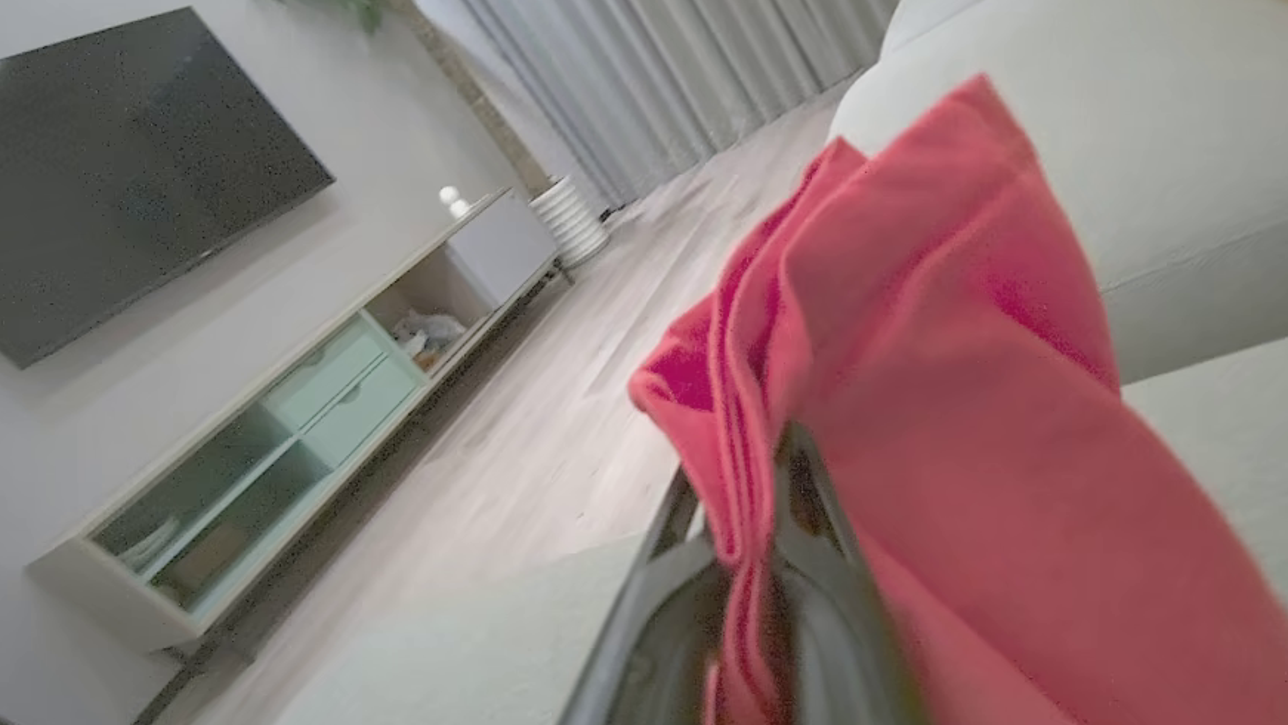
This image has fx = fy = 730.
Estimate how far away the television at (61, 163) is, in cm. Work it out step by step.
Real span ~ 71.9 cm
Edge pixels: (0, 61), (141, 295)
Span in the image = sqrt((141 - 0)**2 + (295 - 61)**2) = 273 px
Distance from the camera = focal length * real span / span in the image = 730 * 71.9 / 273 = 192.3 cm
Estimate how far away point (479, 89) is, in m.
3.205
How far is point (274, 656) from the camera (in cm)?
173.4
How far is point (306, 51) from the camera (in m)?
2.760
